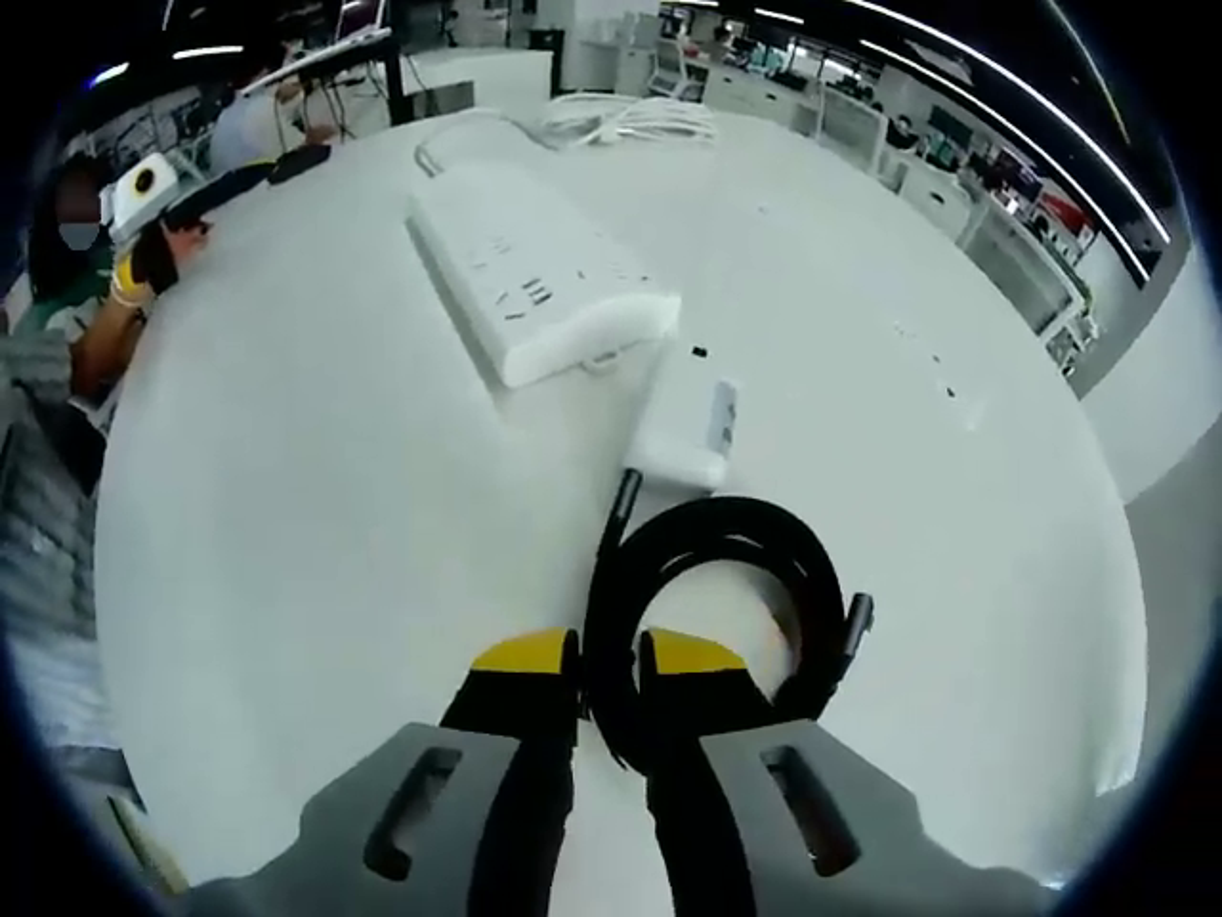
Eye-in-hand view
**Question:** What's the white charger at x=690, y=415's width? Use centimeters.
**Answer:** ~3.1 cm

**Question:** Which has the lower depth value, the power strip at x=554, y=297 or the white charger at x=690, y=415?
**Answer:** the white charger

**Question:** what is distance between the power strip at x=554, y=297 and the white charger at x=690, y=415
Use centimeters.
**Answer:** ~7.9 cm

